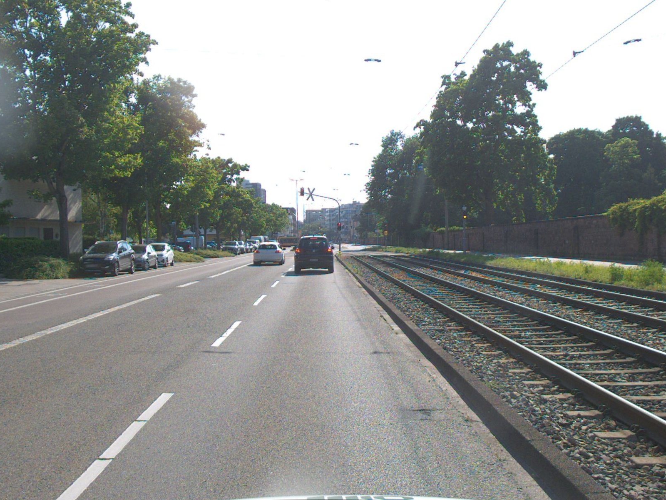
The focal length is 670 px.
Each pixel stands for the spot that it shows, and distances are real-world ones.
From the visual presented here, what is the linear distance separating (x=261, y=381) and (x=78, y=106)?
110 ft

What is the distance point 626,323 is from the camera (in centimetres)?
1149

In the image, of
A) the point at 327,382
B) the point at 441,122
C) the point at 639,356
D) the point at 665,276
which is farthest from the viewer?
the point at 441,122

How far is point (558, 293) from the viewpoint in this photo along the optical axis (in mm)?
16193

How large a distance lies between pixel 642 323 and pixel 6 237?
39746mm

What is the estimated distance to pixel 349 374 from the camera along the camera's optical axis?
7.52m

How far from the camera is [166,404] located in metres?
5.96

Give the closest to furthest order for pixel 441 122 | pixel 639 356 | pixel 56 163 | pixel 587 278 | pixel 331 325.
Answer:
pixel 639 356
pixel 331 325
pixel 587 278
pixel 56 163
pixel 441 122

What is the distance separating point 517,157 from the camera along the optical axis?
55.3 metres

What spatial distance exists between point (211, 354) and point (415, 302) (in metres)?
7.51

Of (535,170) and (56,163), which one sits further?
(535,170)

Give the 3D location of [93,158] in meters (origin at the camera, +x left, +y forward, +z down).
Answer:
(12.59, 35.14, -4.58)

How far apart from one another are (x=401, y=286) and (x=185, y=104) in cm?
2990

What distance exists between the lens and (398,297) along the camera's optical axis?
16.2 metres

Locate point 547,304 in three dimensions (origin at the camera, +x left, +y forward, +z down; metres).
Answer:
(-4.61, 14.49, 1.11)

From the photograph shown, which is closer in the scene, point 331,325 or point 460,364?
point 460,364

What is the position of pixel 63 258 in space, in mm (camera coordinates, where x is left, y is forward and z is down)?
(13344, 33151, 422)

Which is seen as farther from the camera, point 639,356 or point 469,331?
point 469,331

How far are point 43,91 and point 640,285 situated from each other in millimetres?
32462

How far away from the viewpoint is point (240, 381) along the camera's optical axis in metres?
7.11

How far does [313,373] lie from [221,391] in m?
1.18

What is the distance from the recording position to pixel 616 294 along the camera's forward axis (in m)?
16.2

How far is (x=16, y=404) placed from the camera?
6122 mm
